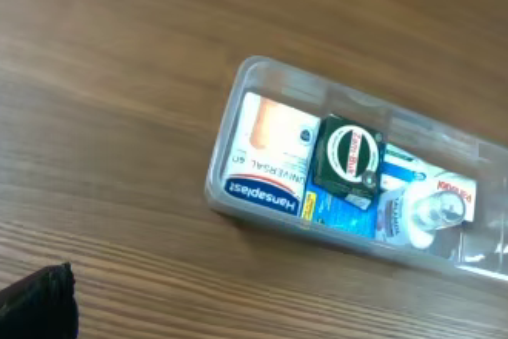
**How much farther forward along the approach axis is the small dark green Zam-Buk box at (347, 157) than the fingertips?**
343 millimetres

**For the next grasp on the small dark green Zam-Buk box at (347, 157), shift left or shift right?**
right

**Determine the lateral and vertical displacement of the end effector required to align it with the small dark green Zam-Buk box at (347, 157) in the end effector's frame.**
right 25 millimetres, down 176 millimetres

